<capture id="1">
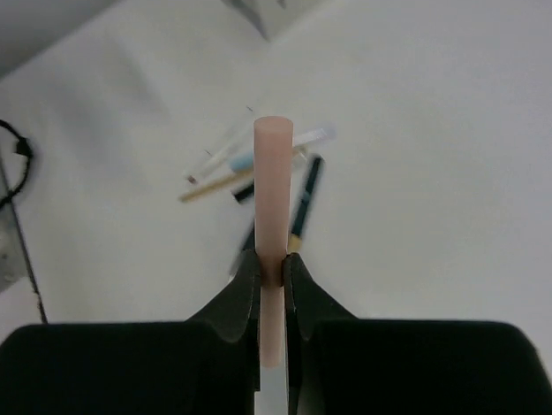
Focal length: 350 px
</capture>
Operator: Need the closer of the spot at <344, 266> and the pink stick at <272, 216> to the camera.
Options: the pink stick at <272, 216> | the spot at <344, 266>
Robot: the pink stick at <272, 216>
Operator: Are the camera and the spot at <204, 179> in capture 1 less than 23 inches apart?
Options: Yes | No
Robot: Yes
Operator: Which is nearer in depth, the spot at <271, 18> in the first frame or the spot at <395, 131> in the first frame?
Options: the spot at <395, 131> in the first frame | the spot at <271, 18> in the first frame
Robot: the spot at <395, 131> in the first frame
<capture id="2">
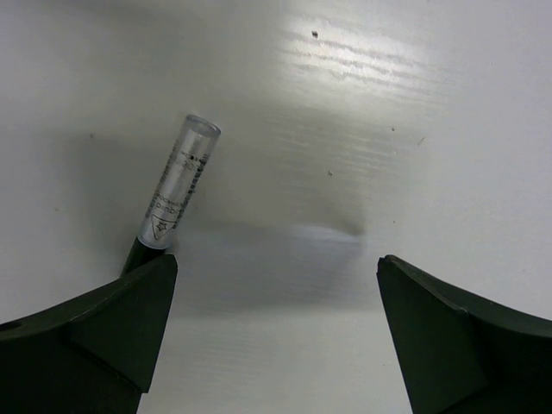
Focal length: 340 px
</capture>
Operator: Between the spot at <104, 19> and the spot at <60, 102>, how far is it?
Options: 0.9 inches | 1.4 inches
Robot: 1.4 inches
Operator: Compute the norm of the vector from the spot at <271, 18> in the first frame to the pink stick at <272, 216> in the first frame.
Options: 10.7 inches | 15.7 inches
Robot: 15.7 inches
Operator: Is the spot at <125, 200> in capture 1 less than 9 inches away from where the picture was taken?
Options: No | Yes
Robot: No
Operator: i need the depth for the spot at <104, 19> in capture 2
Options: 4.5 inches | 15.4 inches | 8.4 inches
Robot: 4.5 inches
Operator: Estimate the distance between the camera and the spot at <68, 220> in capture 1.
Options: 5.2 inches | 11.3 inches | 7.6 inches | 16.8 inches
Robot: 16.8 inches
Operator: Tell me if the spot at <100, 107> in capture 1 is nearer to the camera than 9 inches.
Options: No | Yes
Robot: No
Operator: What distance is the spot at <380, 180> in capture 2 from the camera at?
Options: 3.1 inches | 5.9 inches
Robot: 5.9 inches
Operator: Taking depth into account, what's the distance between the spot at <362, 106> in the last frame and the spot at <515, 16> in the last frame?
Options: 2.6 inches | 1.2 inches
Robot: 2.6 inches
